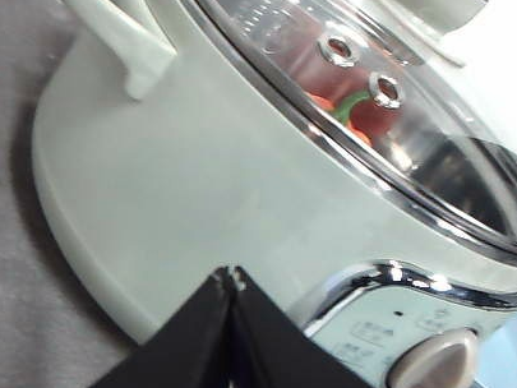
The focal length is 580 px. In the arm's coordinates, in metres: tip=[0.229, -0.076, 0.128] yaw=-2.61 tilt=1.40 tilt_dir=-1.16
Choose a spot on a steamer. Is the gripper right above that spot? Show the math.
Steamer: at (195, 183)
Going straight down, the gripper lands: below the image
Error right in the image ≈ 0.003 m
Error up in the image ≈ 0.082 m
Image right, in the arm's axes = (cos(yaw), sin(yaw)) = (cos(-2.61), sin(-2.61)) = (-0.862, -0.507)
Image up, in the arm's axes = (-sin(yaw), cos(yaw)) = (0.507, -0.862)
Move = error right × image right + error up × image up = 0.003 × (-0.862, -0.507) + 0.082 × (0.507, -0.862) = (0.039, -0.072) m
Target = tip + move = (0.229, -0.076) + (0.039, -0.072) = (0.268, -0.148) m
Distance to move = √(0.039² + (-0.072)²) = 0.082 m
Lined up (within 0.02 m)? 0.082 ≥ 0.02, so no
